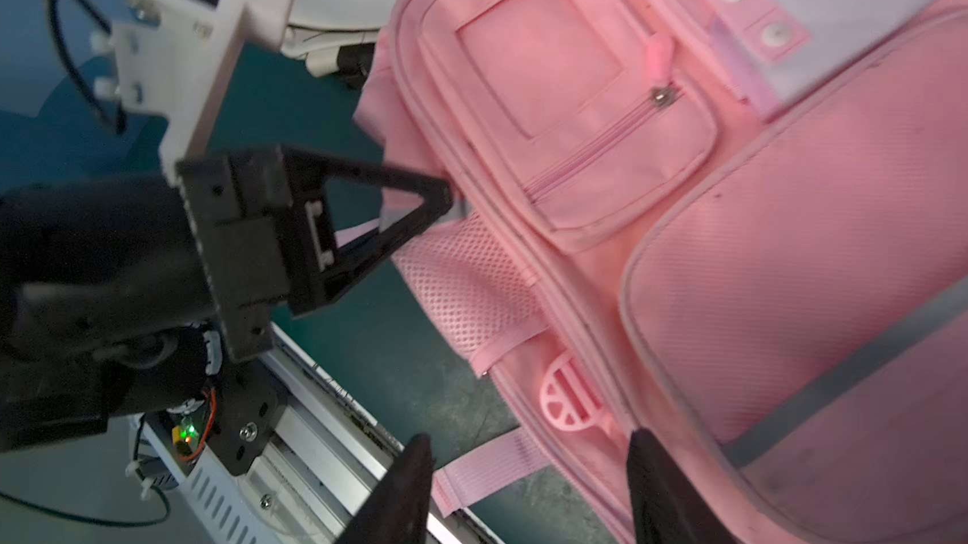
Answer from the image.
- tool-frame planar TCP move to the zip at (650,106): Right: 7.0 centimeters and up: 5.9 centimeters.
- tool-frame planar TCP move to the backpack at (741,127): Right: 11.6 centimeters and up: 5.1 centimeters.
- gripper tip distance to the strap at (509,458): 17.7 centimeters.
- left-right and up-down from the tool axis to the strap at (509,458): Left: 0.9 centimeters and down: 14.1 centimeters.
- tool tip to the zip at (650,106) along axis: 16.0 centimeters.
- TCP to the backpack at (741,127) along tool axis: 14.8 centimeters.
